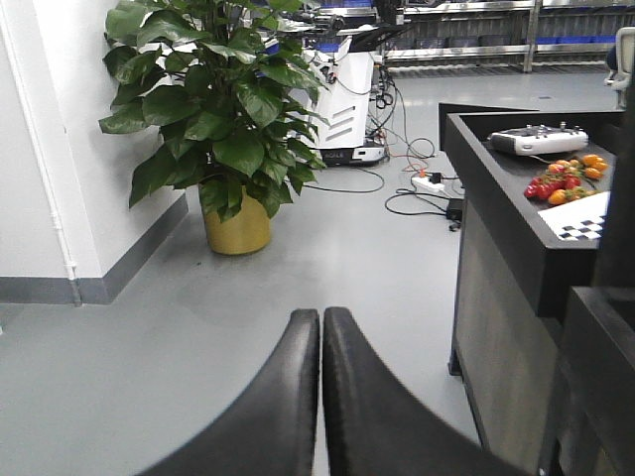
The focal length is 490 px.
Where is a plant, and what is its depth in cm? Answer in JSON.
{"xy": [192, 66], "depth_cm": 190.1}
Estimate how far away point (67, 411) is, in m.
1.402
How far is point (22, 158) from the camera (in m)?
1.695
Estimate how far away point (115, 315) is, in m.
1.832
